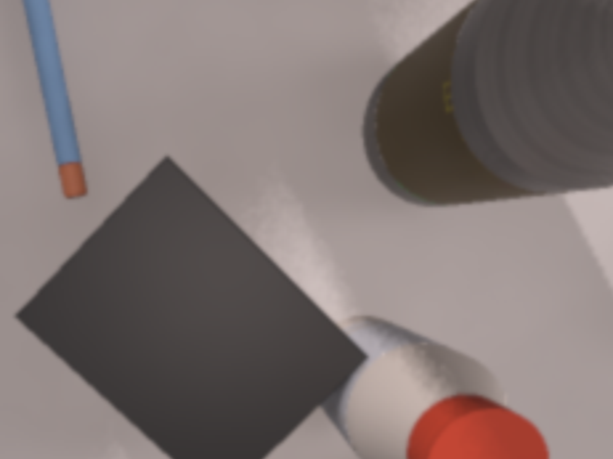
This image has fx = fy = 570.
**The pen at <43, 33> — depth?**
0.207m

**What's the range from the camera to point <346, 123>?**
0.240m

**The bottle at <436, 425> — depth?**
0.141m

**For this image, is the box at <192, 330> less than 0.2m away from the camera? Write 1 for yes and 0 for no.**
1

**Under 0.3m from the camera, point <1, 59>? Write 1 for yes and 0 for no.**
1

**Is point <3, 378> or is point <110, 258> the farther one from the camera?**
point <3, 378>

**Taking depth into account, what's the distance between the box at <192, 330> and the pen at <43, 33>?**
0.124m

